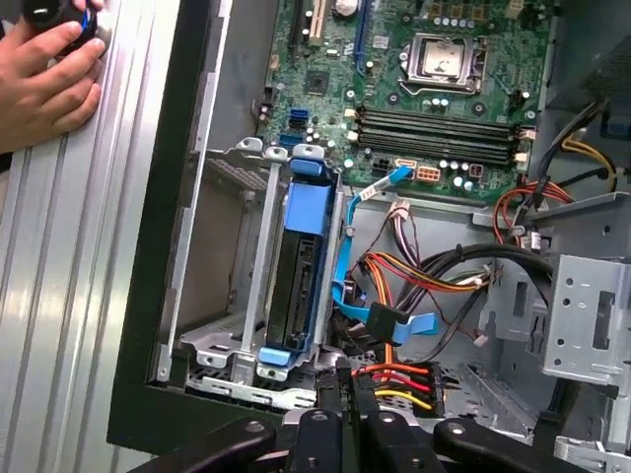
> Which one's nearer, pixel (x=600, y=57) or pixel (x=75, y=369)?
pixel (x=600, y=57)
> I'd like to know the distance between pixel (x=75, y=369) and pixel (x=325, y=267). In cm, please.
~33 centimeters
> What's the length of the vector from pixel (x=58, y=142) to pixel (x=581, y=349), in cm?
~49 centimeters
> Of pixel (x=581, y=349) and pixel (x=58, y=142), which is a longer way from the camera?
pixel (x=58, y=142)
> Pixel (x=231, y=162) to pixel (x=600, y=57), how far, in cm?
~26 centimeters
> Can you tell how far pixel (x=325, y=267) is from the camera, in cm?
~22 centimeters
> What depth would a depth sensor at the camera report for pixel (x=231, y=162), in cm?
~25 centimeters
